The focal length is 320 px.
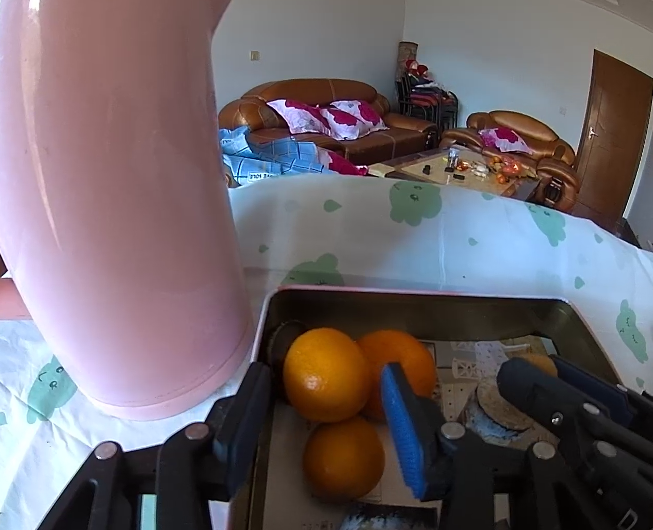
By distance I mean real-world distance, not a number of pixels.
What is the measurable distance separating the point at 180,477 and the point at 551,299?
217 mm

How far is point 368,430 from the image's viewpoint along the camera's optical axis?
0.390 feet

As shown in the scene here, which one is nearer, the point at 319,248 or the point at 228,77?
the point at 319,248

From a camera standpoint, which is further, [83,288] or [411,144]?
[411,144]

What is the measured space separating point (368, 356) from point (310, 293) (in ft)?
0.151

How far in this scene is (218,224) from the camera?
0.152 meters

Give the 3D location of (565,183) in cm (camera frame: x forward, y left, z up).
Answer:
(236.5, -232.3, 85.0)

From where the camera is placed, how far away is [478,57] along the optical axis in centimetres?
309.7

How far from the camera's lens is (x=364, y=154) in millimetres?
2222

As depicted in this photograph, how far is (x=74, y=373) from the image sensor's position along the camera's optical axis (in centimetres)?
12.5

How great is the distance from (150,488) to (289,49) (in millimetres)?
3186

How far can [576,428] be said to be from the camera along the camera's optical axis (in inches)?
2.46

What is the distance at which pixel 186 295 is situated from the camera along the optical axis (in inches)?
5.35

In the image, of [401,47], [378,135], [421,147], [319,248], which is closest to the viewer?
[319,248]

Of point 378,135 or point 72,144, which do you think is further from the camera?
point 378,135

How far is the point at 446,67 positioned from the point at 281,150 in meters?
3.539

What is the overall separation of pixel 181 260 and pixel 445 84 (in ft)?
14.892

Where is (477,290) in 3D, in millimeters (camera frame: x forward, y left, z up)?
(221, -115, -18)

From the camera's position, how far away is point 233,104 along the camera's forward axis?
7.198ft

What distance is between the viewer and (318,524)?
10.3 centimetres

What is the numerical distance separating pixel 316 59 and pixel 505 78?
237.3 centimetres

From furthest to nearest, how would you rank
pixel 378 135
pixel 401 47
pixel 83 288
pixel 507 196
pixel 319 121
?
pixel 401 47
pixel 378 135
pixel 319 121
pixel 507 196
pixel 83 288

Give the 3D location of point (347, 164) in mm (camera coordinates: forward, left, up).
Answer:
(1481, -103, 488)
